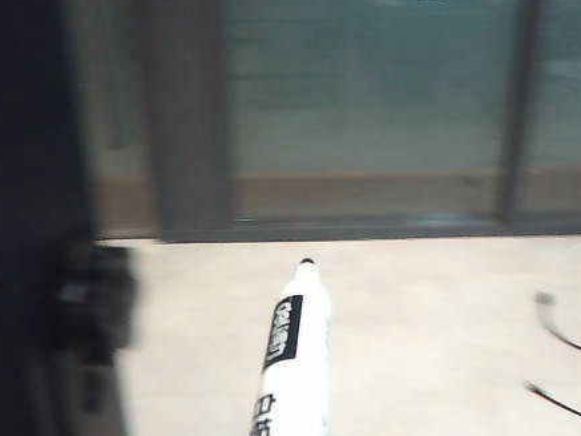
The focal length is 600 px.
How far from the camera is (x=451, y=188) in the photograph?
213.2 cm

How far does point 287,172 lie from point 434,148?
0.51m

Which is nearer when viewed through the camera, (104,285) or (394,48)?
(104,285)

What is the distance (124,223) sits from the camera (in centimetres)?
214.3

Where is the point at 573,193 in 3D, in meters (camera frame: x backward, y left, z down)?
(-2.149, -1.029, -0.090)

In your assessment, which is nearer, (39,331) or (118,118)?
(39,331)

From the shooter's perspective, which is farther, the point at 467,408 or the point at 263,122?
the point at 263,122

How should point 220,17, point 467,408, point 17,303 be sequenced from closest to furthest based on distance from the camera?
point 17,303, point 467,408, point 220,17

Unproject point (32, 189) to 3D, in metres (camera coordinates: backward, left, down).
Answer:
(-0.106, 0.044, -0.005)

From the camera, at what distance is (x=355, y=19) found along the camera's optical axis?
1.92 meters

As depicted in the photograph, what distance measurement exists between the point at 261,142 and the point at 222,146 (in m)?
0.13

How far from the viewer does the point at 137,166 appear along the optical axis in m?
2.06

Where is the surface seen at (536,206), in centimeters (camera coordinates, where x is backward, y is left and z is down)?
(-216.7, -90.0, -4.2)

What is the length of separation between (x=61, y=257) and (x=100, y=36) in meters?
1.95

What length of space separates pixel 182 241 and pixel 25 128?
2.12 meters

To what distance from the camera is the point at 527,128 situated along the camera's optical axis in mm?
2058

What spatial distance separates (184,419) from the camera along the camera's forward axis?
1374 millimetres

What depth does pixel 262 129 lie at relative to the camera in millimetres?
2047

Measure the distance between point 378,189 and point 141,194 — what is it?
2.678 feet

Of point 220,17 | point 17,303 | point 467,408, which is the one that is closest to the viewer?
point 17,303

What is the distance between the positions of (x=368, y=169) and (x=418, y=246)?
0.34m

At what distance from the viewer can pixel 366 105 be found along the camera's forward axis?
2022 millimetres

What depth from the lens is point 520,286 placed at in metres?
1.90
